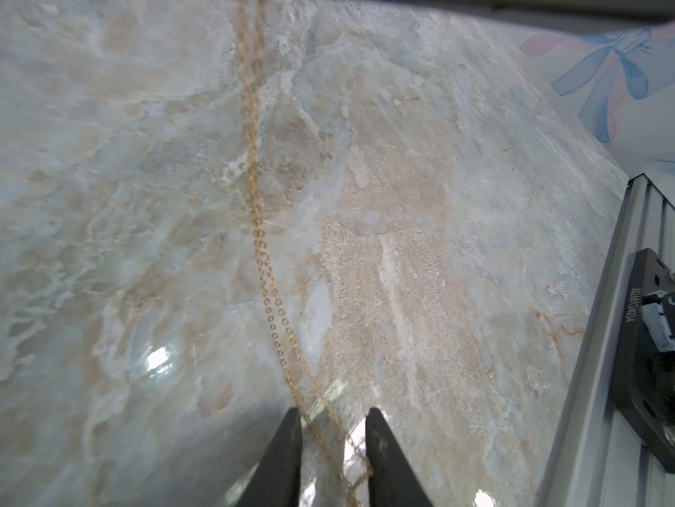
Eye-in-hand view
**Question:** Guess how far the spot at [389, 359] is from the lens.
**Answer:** 12.4 cm

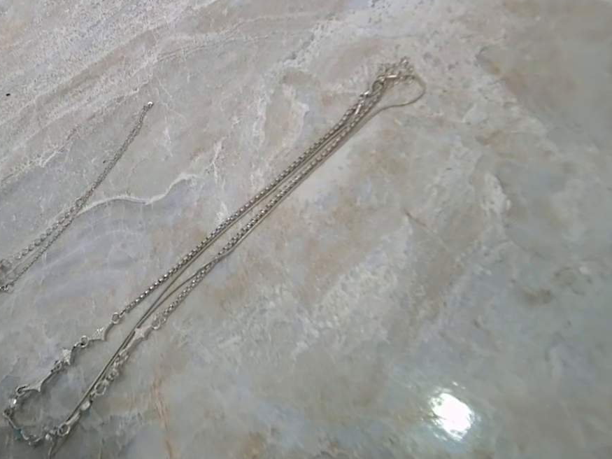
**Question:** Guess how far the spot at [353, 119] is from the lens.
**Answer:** 21.7 cm

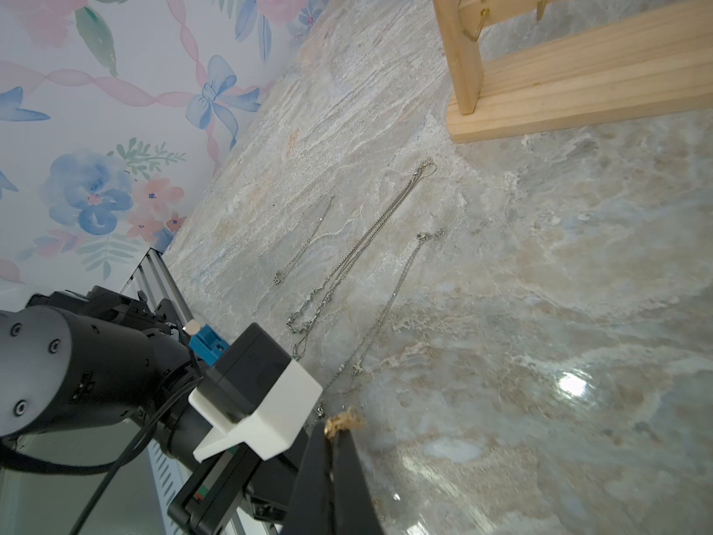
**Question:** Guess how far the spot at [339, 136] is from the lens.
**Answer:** 43.4 cm

